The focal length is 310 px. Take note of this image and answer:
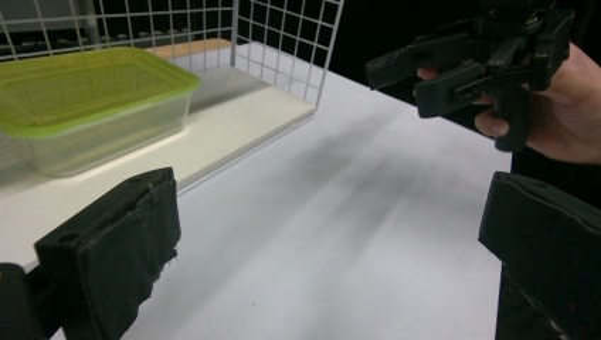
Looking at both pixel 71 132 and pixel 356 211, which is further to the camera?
pixel 356 211

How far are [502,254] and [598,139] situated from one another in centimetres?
26.0

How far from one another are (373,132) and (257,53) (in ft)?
0.922

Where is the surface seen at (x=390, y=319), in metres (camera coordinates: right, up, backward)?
(0.061, -0.102, -0.209)

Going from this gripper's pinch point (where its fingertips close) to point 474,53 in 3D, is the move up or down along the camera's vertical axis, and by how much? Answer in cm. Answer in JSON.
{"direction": "up", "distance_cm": 10.0}

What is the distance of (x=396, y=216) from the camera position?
0.294 meters

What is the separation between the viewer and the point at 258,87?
424 mm

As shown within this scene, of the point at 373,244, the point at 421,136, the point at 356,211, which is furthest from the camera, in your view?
the point at 421,136

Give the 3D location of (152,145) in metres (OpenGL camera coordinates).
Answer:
(-0.136, 0.023, -0.280)

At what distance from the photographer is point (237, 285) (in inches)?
8.09

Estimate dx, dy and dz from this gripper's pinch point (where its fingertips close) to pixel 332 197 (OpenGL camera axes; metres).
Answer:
(0.021, -0.019, -0.183)

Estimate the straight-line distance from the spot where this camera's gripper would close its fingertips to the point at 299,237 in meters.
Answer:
0.144

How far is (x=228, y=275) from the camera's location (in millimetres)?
210

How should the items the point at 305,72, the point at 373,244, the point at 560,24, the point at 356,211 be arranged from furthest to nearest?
the point at 305,72 > the point at 356,211 > the point at 373,244 > the point at 560,24

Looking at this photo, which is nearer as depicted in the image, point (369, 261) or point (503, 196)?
point (503, 196)

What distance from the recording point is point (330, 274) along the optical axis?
228 millimetres

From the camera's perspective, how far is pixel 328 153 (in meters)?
0.356

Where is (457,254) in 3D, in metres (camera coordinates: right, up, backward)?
(0.138, -0.074, -0.271)

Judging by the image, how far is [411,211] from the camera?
0.304m

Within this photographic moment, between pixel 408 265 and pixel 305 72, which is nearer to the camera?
pixel 408 265

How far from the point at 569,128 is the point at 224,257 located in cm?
29.9

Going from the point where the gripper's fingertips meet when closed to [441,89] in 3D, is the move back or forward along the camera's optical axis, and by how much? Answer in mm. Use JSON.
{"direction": "forward", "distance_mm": 71}

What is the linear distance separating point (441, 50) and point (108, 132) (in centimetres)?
27.4

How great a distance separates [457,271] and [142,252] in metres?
0.258

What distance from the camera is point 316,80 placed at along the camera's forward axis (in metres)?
0.517

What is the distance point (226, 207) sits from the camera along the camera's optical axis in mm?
259

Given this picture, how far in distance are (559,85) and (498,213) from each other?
0.674 feet
